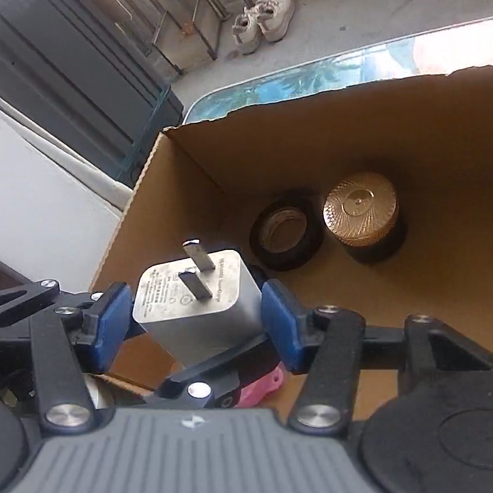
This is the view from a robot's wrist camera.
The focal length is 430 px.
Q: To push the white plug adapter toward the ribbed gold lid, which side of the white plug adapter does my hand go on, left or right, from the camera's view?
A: left
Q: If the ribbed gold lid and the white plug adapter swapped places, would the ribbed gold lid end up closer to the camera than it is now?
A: yes
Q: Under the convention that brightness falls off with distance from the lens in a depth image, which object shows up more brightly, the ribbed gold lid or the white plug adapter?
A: the white plug adapter
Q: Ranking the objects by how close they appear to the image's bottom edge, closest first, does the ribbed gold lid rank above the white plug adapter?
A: no
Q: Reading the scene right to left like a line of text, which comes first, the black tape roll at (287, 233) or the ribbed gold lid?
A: the ribbed gold lid
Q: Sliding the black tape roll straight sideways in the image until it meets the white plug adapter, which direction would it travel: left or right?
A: left
